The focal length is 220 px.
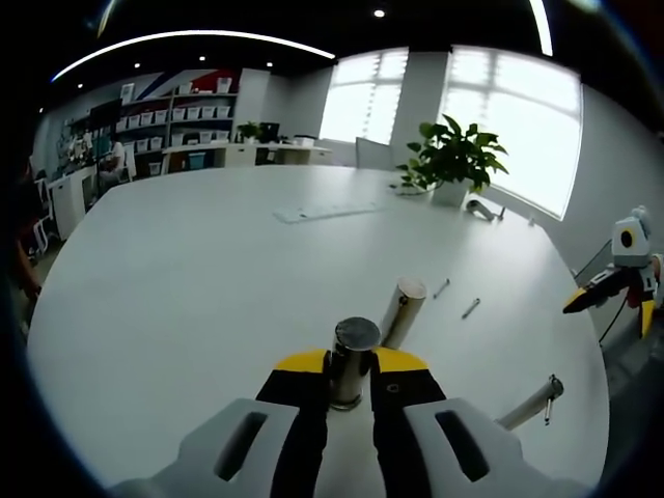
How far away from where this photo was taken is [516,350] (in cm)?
16.7

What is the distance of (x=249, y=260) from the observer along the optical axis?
9.04 inches

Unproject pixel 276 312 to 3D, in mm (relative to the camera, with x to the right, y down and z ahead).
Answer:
(-59, 49, 174)

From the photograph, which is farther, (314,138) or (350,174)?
(314,138)

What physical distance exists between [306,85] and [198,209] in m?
5.269

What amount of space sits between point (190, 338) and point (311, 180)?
623 mm

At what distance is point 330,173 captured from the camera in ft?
2.785

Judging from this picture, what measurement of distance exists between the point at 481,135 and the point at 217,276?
36.40 inches

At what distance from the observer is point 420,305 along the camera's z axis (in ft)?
0.413

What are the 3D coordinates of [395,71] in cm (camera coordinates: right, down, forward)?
(75.0, -281.2, 242.9)

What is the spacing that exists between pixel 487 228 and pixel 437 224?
0.862ft

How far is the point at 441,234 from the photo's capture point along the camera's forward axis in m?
0.436

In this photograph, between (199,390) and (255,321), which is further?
(255,321)

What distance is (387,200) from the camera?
601 millimetres

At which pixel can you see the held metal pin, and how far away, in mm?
(355, 336), 92 mm

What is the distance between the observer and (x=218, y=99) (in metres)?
3.349

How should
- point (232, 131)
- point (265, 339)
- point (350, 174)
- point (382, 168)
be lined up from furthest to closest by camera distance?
point (232, 131)
point (382, 168)
point (350, 174)
point (265, 339)

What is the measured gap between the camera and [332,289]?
21.5 centimetres
